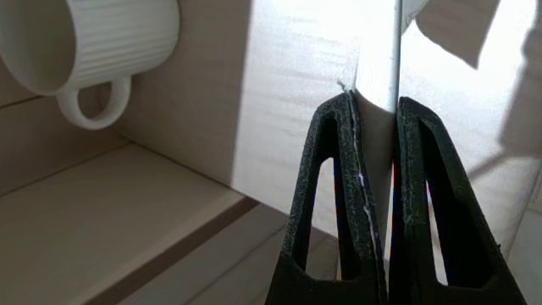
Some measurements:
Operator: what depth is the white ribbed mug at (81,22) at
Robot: Roughly 34.3 cm
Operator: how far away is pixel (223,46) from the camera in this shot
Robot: Roughly 40.0 cm
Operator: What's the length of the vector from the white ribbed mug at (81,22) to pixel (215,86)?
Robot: Roughly 10.6 cm
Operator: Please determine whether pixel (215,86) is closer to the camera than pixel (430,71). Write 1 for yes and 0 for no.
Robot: 0
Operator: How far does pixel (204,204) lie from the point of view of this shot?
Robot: Roughly 40.2 cm
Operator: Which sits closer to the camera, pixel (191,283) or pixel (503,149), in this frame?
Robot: Pixel (503,149)
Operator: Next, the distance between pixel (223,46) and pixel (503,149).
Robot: Roughly 20.5 cm
